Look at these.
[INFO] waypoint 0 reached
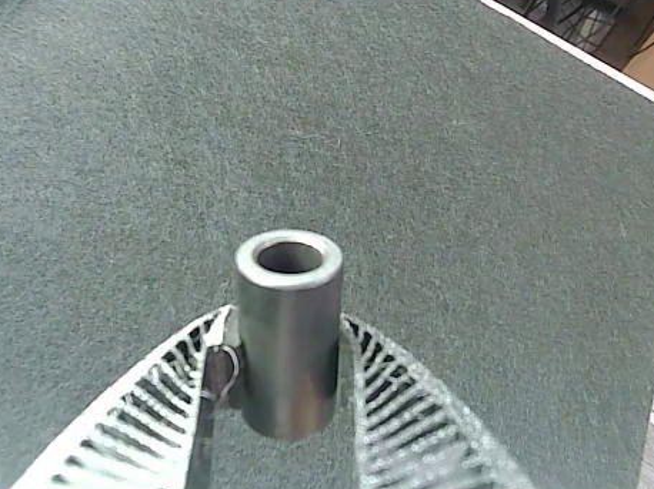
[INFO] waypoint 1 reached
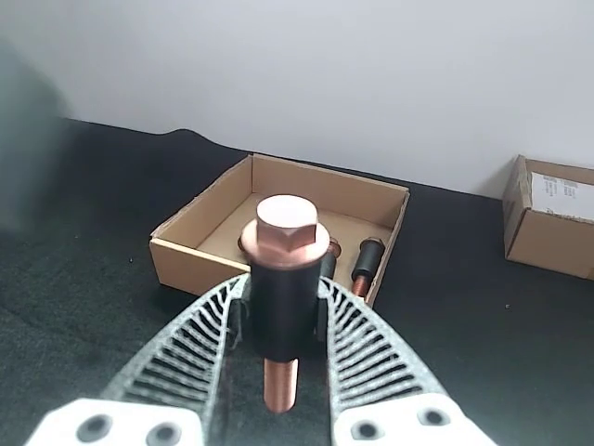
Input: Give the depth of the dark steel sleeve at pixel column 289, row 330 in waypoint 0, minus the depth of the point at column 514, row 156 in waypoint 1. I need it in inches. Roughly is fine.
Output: -12 inches
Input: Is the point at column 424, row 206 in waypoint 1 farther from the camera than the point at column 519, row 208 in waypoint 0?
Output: yes
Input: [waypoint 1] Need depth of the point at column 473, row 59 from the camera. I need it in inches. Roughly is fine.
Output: 15 inches
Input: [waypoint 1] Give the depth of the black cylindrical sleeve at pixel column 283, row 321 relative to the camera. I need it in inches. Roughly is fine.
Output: 4 inches
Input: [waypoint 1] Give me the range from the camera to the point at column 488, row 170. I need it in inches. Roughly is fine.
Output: 17 inches
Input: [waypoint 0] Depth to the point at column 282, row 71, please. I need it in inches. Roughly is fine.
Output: 12 inches
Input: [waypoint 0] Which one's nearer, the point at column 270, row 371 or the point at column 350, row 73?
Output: the point at column 270, row 371
